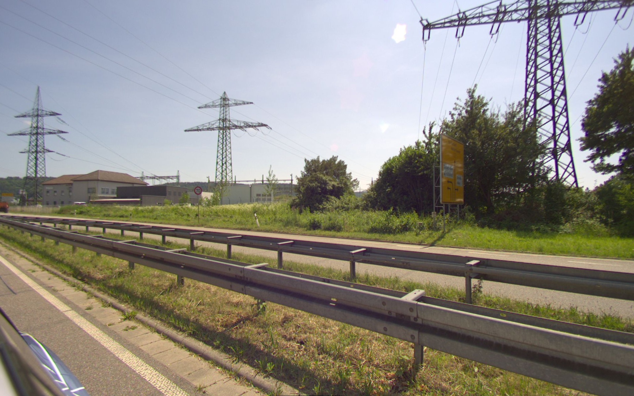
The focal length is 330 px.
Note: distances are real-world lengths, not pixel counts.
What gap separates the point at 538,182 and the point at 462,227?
23.6 feet

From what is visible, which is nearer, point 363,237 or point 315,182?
point 363,237

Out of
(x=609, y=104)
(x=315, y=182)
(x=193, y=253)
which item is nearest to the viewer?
(x=193, y=253)

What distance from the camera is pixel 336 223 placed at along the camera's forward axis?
20114mm

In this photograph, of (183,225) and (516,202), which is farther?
(183,225)

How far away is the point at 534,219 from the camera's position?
19690 mm

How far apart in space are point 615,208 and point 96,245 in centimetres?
2374

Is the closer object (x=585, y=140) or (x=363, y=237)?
(x=363, y=237)

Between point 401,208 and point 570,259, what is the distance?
1364cm

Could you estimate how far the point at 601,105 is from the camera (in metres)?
21.2

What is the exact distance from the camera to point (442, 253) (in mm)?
12129

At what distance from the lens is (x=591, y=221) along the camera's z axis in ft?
56.1

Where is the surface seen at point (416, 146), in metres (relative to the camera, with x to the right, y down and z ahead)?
(7.60, -3.60, 23.96)

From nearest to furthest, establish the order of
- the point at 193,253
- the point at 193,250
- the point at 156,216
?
the point at 193,253 < the point at 193,250 < the point at 156,216

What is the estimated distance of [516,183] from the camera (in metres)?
23.8

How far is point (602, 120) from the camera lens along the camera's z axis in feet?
67.3

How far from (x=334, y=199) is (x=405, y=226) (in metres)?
13.5

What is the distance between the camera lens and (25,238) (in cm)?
1308

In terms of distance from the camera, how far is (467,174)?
22.4 metres

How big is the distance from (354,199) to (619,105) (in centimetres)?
1850

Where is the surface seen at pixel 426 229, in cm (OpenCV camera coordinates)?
(615, 173, 1772)

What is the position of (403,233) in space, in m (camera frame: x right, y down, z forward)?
(4.73, 1.83, 17.05)

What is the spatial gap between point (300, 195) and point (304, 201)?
0.72m
